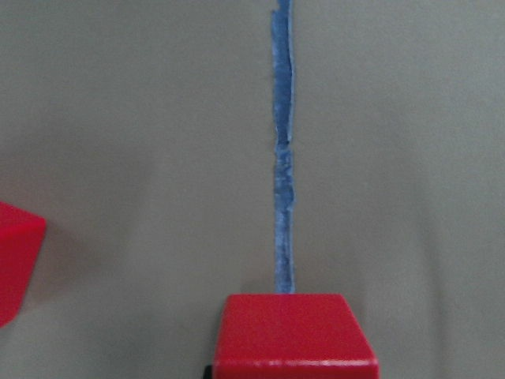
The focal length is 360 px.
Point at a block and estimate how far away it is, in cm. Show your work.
Pixel: (298, 335)
Opposite edges: (218, 336), (364, 336)
Size in the image = 364 - 218 = 146 px
Real size ≈ 4.7 cm
Distance from the camera = focal length × real size / size in the image = 360 × 4.7 / 146 = 11.6 cm
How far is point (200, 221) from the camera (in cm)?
16.1
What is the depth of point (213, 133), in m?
0.158
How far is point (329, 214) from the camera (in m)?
0.159
